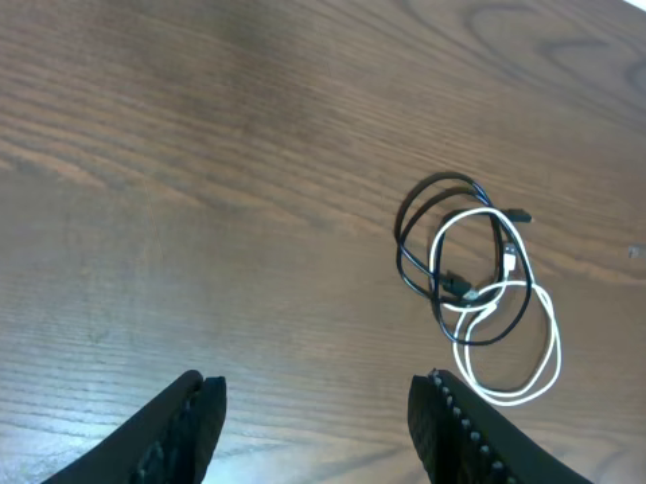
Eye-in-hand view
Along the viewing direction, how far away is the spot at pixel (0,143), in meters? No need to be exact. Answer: 0.30
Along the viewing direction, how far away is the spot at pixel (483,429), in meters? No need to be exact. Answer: 0.07
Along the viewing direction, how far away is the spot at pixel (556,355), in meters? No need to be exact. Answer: 0.46
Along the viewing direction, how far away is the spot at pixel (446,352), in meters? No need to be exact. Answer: 0.41
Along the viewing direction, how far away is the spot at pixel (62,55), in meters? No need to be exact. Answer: 0.32
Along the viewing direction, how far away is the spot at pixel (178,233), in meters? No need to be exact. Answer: 0.34
